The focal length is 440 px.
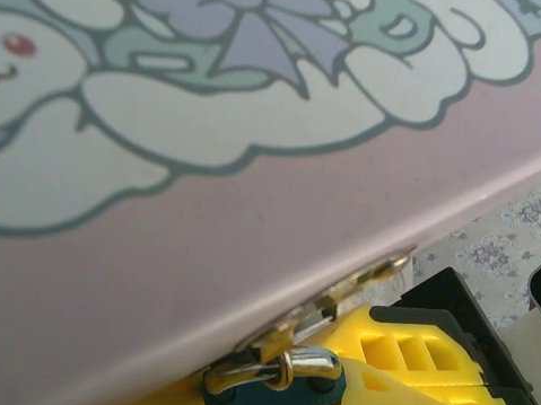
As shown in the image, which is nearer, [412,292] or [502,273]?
[412,292]

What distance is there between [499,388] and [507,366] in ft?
0.059

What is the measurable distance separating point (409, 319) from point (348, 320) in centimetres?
2.3

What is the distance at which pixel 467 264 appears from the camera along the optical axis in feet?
2.169

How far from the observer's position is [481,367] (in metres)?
0.135

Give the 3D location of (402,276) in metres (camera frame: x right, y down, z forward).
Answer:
(0.177, 0.100, 0.590)

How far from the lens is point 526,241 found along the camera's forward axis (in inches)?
24.38

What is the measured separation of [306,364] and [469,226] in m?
0.658

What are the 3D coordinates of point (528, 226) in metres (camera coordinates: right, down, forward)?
(0.361, 0.033, 0.620)

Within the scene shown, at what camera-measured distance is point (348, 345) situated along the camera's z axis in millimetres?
114

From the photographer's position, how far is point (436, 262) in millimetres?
686

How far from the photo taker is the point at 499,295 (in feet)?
2.071

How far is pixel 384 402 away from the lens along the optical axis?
7.3 centimetres

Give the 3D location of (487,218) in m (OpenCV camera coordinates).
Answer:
(0.319, 0.024, 0.652)

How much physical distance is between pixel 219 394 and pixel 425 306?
11.5 cm

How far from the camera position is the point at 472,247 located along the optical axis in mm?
658

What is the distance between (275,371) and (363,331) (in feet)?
0.174

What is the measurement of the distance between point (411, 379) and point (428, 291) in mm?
60

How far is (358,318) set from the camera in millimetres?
123
